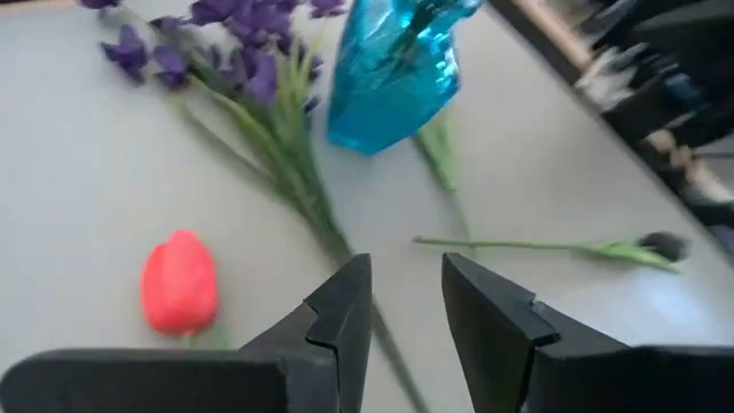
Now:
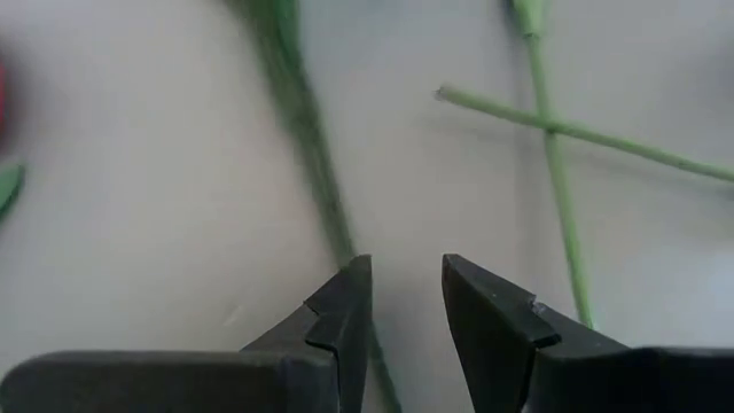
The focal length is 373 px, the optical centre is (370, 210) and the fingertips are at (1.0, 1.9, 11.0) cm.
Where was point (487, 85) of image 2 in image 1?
[434, 228]
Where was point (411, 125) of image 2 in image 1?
[398, 256]
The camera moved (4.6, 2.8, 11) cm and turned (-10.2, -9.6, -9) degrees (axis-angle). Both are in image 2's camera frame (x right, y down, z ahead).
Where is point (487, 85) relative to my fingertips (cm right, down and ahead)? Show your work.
Same point in image 1: (434, 228)
Lens distortion: small
Corrected for the turn = (434, 228) rotated by (10.2, 9.6, 9) degrees = (503, 176)
Shift in y = 176 - 85 = 91 px
Pixels from centre = 176 - 210 = -34 px
Depth = (focal length × move down - pixels from centre × move ahead) / shift = (373 × 2.8 - (-34) × 11) / 91 = (1044.4 - (-374)) / 91 = 1418.4 / 91 = 15.6 cm
Right of the camera = (x - centre x) × depth / focal length = (487 - 370) × 15.6 / 373 = 4.9 cm
Down from the camera = (y - centre y) × depth / focal length = (85 - 210) × 15.6 / 373 = -5.2 cm
From the fingertips = (right, down, depth) - fingertips = (4.9, -5.2, 15.6) - (1.0, 1.9, 11.0) = (3.9, -7.1, 4.6) cm
Is that point where the fingertips would close? no
